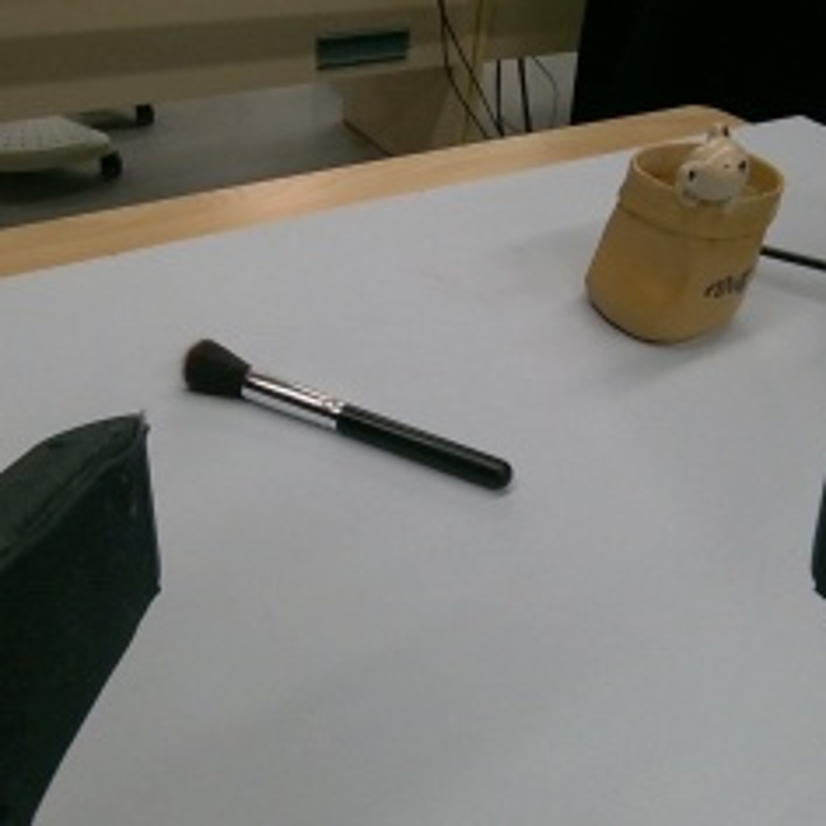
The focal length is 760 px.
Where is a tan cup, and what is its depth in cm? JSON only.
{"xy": [677, 257], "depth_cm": 35.5}
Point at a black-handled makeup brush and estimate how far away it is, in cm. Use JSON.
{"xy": [218, 372], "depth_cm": 32.5}
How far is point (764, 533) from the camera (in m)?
0.291
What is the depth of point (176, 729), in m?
0.219
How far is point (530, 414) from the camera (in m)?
0.337
